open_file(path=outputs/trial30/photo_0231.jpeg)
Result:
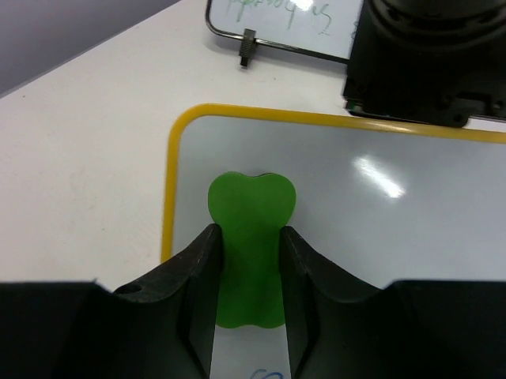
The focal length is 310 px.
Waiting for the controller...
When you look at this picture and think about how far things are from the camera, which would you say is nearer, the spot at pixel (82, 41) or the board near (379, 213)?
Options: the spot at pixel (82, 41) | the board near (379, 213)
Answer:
the board near (379, 213)
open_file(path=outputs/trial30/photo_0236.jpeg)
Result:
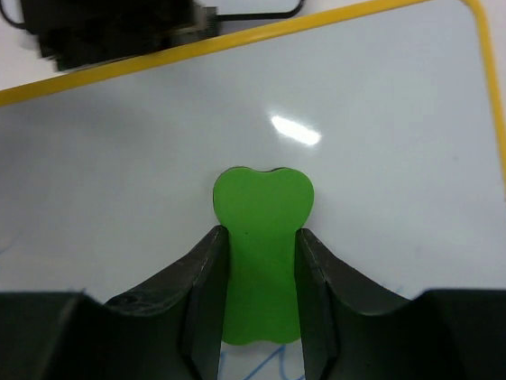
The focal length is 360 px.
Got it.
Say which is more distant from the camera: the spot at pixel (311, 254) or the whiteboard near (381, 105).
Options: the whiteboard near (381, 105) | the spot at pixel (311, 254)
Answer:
the whiteboard near (381, 105)
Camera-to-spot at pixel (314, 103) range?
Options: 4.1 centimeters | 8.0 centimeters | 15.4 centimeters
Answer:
15.4 centimeters
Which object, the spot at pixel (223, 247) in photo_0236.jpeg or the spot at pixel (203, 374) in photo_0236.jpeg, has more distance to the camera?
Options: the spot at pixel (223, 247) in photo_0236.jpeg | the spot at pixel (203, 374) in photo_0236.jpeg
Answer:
the spot at pixel (223, 247) in photo_0236.jpeg
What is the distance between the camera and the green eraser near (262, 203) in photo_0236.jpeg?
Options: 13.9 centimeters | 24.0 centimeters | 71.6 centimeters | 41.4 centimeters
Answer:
13.9 centimeters
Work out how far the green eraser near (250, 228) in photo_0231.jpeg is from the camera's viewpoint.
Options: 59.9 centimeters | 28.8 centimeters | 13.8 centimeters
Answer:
13.8 centimeters
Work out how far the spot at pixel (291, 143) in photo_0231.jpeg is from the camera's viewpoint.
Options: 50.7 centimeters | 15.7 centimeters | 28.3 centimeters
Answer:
15.7 centimeters
